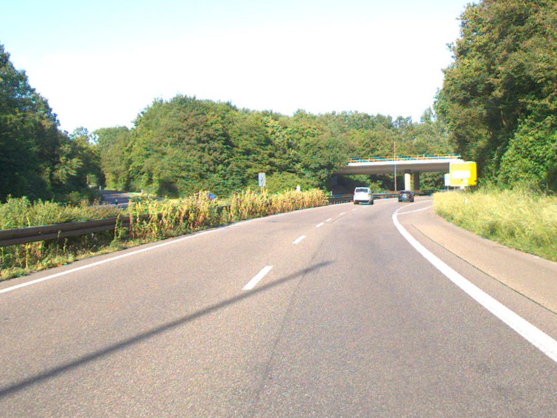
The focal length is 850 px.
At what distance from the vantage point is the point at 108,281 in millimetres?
14549

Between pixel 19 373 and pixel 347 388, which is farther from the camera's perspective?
pixel 19 373

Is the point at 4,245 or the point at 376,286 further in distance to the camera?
the point at 4,245

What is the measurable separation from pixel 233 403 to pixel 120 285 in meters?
8.18

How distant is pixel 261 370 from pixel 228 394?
2.89 ft

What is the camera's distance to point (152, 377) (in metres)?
7.23

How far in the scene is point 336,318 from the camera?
10469 millimetres

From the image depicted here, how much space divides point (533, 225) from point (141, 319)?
15938 millimetres

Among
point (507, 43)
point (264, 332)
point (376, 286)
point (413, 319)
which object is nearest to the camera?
point (264, 332)

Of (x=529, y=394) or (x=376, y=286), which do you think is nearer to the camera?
(x=529, y=394)

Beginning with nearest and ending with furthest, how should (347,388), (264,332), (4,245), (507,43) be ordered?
1. (347,388)
2. (264,332)
3. (4,245)
4. (507,43)

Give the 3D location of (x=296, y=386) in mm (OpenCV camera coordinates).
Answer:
(150, 1359, 6881)

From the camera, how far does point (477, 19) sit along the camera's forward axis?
56345 millimetres

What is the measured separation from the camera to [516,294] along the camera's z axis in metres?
12.8

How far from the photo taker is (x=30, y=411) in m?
6.18

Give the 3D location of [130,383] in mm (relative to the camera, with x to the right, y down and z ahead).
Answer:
(-1192, 1344, 7052)

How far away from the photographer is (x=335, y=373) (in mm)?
7314

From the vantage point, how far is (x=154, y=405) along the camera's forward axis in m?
6.34

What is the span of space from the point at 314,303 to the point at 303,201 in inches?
2122

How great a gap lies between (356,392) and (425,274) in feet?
31.1

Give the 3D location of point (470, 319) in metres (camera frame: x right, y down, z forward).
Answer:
(2.35, 1.29, 10.28)

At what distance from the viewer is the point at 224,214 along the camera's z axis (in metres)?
38.5

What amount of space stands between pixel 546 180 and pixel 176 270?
2645 cm
